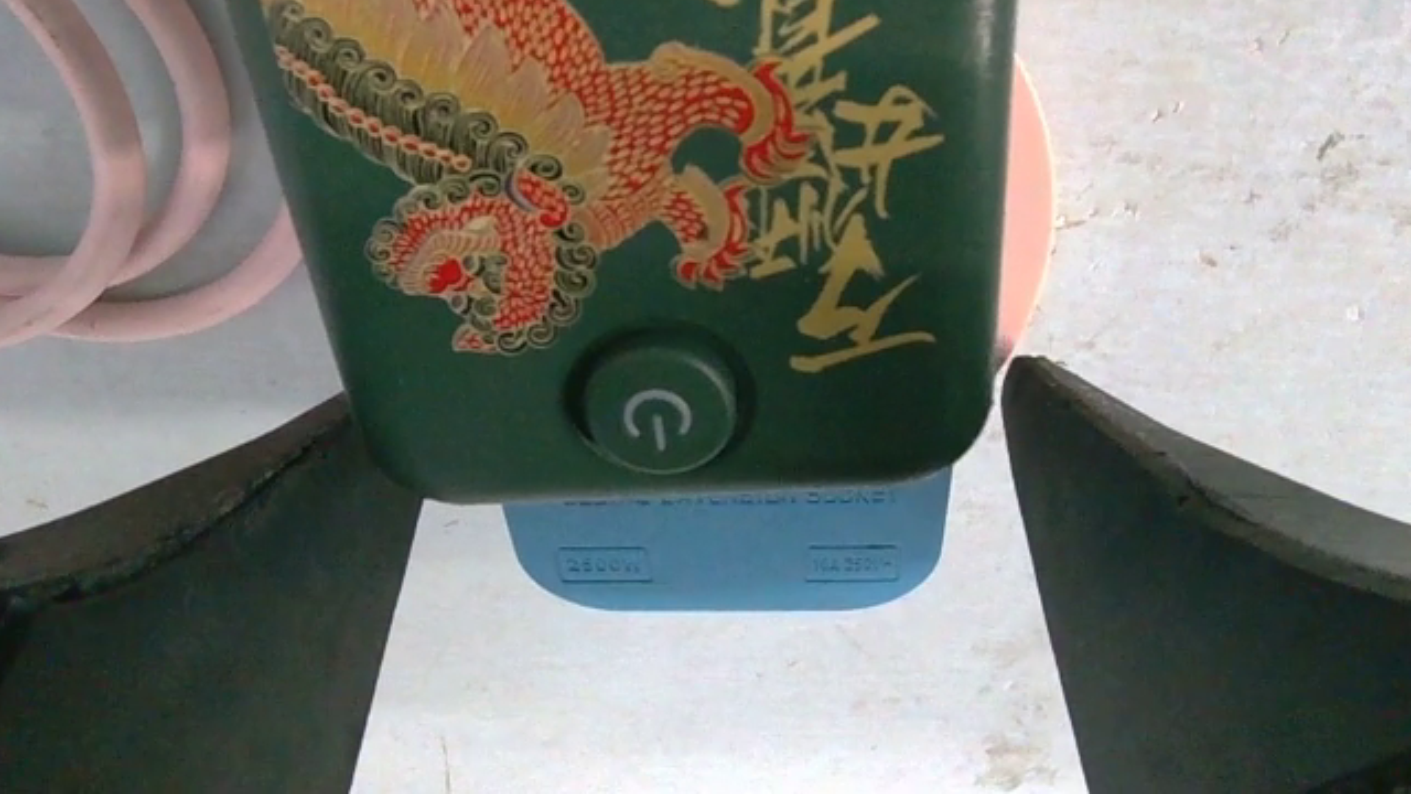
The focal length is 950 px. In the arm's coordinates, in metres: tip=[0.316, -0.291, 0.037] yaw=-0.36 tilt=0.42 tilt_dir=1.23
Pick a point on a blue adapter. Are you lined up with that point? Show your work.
Blue adapter: pixel (733, 541)
Spot straight below the gripper: (720, 379)
Gap right in the picture ≈ 0.002 m
Gap up in the picture ≈ -0.010 m
Picture right, in the arm's axes = (cos(yaw), sin(yaw)) = (cos(-0.36), sin(-0.36)) = (0.936, -0.352)
Picture up, in the arm's axes = (-sin(yaw), cos(yaw)) = (0.352, 0.936)
Move = gap right × picture right + gap up × picture up = 0.002 × (0.936, -0.352) + (-0.010) × (0.352, 0.936) = (-0.002, -0.010) m
New position = tip + move = (0.316, -0.291) + (-0.002, -0.010) = (0.314, -0.301) m
Distance to move = √((-0.002)² + (-0.010)²) = 0.010 m
Lined up (within 0.02 m)? 0.010 < 0.02, so yes
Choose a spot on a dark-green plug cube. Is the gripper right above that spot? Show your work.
Dark-green plug cube: pixel (633, 111)
Spot straight below the gripper: (720, 379)
Gap right in the picture ≈ -0.004 m
Gap up in the picture ≈ 0.062 m
Picture right, in the arm's axes = (cos(yaw), sin(yaw)) = (cos(-0.36), sin(-0.36)) = (0.936, -0.352)
Picture up, in the arm's axes = (-sin(yaw), cos(yaw)) = (0.352, 0.936)
Move = gap right × picture right + gap up × picture up = -0.004 × (0.936, -0.352) + 0.062 × (0.352, 0.936) = (0.018, 0.059) m
New position = tip + move = (0.316, -0.291) + (0.018, 0.059) = (0.334, -0.232) m
Distance to move = √(0.018² + 0.059²) = 0.062 m
Lined up (within 0.02 m)? 0.062 ≥ 0.02, so no
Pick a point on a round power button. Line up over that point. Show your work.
Round power button: pixel (660, 415)
Spot straight below the gripper: (720, 379)
Gap right in the picture ≈ -0.003 m
Gap up in the picture ≈ 0.037 m (measured parallel to the ground, though from here the point appears below the landing spot)
Picture right, in the arm's axes = (cos(yaw), sin(yaw)) = (cos(-0.36), sin(-0.36)) = (0.936, -0.352)
Picture up, in the arm's axes = (-sin(yaw), cos(yaw)) = (0.352, 0.936)
Move = gap right × picture right + gap up × picture up = -0.003 × (0.936, -0.352) + 0.037 × (0.352, 0.936) = (0.010, 0.036) m
New position = tip + move = (0.316, -0.291) + (0.010, 0.036) = (0.326, -0.255) m
Distance to move = √(0.010² + 0.036²) = 0.037 m
Lined up already (within 0.02 m)? 0.037 ≥ 0.02, so no
